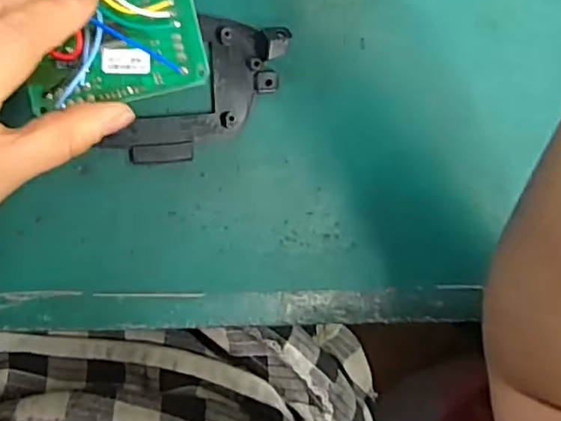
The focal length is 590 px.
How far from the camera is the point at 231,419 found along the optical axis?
398 millimetres

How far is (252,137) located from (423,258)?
0.12 meters

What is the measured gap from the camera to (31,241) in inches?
10.73

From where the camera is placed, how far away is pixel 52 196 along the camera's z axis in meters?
0.27

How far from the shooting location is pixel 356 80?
1.018ft

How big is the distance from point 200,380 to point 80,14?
0.27 m

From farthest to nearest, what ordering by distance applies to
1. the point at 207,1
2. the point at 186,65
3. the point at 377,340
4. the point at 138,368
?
the point at 377,340, the point at 138,368, the point at 207,1, the point at 186,65

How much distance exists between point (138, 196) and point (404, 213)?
14.2 cm

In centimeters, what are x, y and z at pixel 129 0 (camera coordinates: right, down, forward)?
(-6.2, -8.7, 22.9)

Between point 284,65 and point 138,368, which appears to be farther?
point 138,368

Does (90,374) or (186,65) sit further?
(90,374)

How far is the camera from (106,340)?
417mm

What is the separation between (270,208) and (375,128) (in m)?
0.07

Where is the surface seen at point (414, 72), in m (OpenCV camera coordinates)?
(0.066, -0.073, 0.320)

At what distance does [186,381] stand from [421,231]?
181 mm

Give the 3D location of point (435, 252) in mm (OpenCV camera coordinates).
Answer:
(77, 19, 347)

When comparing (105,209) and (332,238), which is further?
(332,238)

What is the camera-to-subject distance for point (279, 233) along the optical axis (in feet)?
1.03

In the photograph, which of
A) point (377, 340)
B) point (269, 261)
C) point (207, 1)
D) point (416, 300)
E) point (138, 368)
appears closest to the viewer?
point (207, 1)

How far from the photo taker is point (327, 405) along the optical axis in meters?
0.47

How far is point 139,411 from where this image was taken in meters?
0.37

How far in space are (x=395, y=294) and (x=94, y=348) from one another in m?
0.21

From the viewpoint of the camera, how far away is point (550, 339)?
0.27 meters
